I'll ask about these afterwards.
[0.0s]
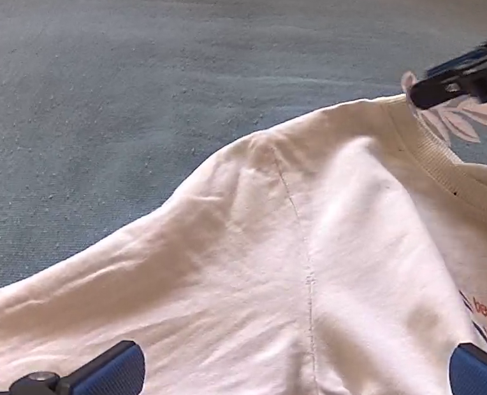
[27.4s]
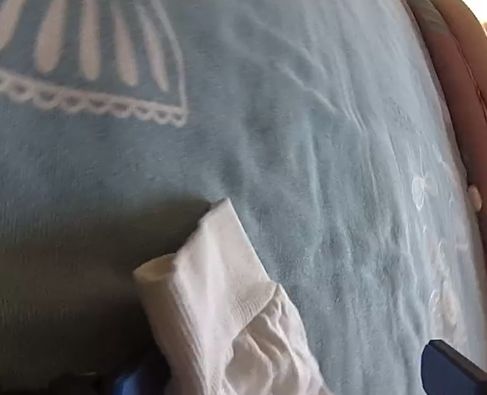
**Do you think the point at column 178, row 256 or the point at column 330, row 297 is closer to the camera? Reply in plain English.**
Of the point at column 178, row 256 and the point at column 330, row 297, nearest the camera position is the point at column 178, row 256.

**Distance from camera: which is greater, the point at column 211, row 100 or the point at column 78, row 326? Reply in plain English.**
When the point at column 211, row 100 and the point at column 78, row 326 are compared by camera distance, the farther is the point at column 211, row 100.

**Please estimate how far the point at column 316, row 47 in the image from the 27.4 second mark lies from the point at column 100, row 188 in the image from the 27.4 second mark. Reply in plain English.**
The segment joining the point at column 316, row 47 in the image from the 27.4 second mark and the point at column 100, row 188 in the image from the 27.4 second mark has a length of 24.1 cm.

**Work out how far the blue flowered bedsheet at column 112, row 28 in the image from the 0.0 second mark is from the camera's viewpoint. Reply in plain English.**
The blue flowered bedsheet at column 112, row 28 in the image from the 0.0 second mark sits 34.6 cm from the camera.

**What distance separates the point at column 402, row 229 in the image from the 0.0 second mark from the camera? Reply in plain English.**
The distance from the camera to the point at column 402, row 229 in the image from the 0.0 second mark is 25.1 cm.

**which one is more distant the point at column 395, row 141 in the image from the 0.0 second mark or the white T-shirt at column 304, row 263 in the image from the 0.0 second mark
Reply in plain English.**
Checking the point at column 395, row 141 in the image from the 0.0 second mark against the white T-shirt at column 304, row 263 in the image from the 0.0 second mark, the farther from the camera turns out to be the point at column 395, row 141 in the image from the 0.0 second mark.

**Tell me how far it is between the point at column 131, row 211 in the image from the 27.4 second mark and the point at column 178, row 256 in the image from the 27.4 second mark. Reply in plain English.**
The actual distance between the point at column 131, row 211 in the image from the 27.4 second mark and the point at column 178, row 256 in the image from the 27.4 second mark is close to 2.9 cm.

